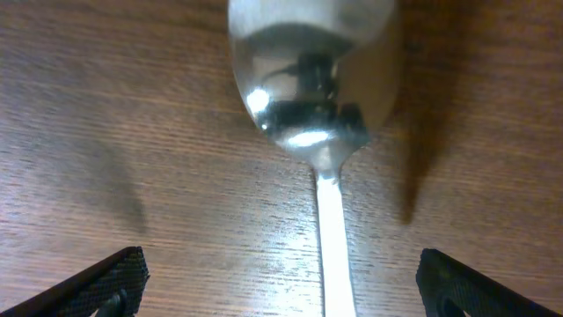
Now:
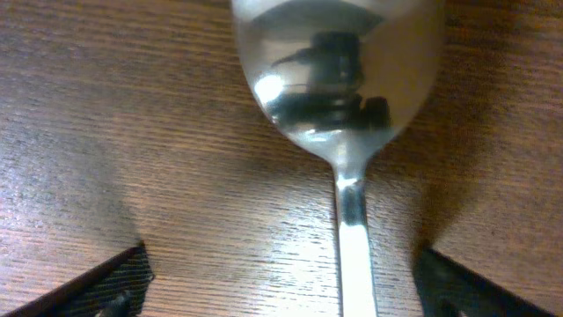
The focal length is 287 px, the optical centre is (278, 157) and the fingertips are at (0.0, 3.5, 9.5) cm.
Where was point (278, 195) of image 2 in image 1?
[267, 192]
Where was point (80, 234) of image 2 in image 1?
[89, 228]
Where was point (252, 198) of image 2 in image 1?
[245, 195]
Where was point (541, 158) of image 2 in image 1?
[490, 161]
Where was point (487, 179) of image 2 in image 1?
[446, 178]
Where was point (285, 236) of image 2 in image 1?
[273, 228]
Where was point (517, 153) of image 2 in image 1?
[470, 156]
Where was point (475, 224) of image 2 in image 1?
[437, 217]
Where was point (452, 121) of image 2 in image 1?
[416, 129]
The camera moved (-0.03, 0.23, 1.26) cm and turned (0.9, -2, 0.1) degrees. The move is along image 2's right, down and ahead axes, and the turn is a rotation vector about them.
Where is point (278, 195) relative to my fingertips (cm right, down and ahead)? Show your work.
Match in image 1: (267, 192)
Lens distortion: small
Corrected for the turn = (267, 192) rotated by (-0.9, 2, -0.1) degrees = (277, 197)
Disparity in y = 197 - 195 = 2 px, too small to triangulate
Estimated depth ≈ 8.8 cm
Right of the camera = (x - centre x) * depth / focal length = (278 - 278) * 8.8 / 287 = 0.0 cm
Down from the camera = (y - centre y) * depth / focal length = (195 - 157) * 8.8 / 287 = 1.2 cm
From the fingertips = (right, down, depth) - fingertips = (0.0, 1.2, 8.8) - (0.0, 3.5, 9.5) = (0.0, -2.3, -0.7) cm
Between the fingers? no
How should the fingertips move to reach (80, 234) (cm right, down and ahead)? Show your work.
Match in image 1: (89, 228)
Lens distortion: small
Corrected for the turn = (89, 228) rotated by (-0.9, 2, -0.1) degrees = (102, 232)
Disparity in x = 102 - 80 = 22 px
Pixels from centre = 102 - 278 = -176 px
Depth = (focal length * move right - pixels from centre * move ahead) / disparity = (287 * (-0.03) - (-176) * 1.26) / 22 = (-8.61 - (-221.76)) / 22 = 213.15 / 22 = 9.7 cm
Right of the camera = (x - centre x) * depth / focal length = (80 - 278) * 9.7 / 287 = -6.7 cm
Down from the camera = (y - centre y) * depth / focal length = (234 - 157) * 9.7 / 287 = 2.6 cm
From the fingertips = (right, down, depth) - fingertips = (-6.7, 2.6, 9.7) - (0.0, 3.5, 9.5) = (-6.7, -0.9, 0.2) cm
Between the fingers? no
